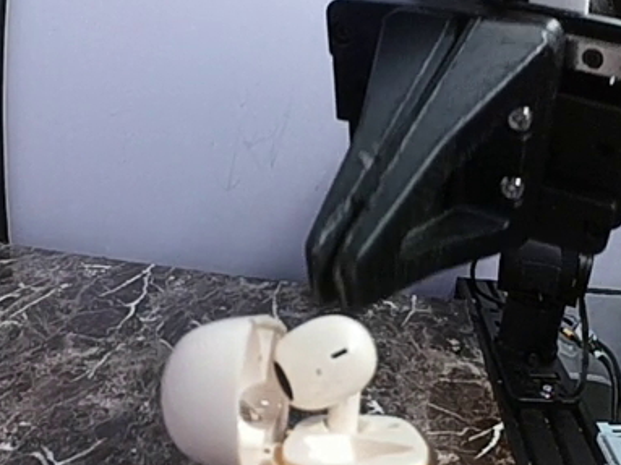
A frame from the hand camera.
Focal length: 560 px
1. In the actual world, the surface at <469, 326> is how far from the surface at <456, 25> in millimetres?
Approx. 521 mm.
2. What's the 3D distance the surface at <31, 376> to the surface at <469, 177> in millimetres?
Approx. 441 mm.
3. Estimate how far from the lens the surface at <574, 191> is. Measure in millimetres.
Approx. 149 mm.
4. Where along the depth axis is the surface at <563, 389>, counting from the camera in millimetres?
Approx. 464 mm.
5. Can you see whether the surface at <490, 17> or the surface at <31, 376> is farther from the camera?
The surface at <31, 376>.
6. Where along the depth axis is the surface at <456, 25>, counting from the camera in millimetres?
Approx. 136 mm.
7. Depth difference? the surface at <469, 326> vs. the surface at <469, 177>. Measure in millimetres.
Approx. 467 mm.
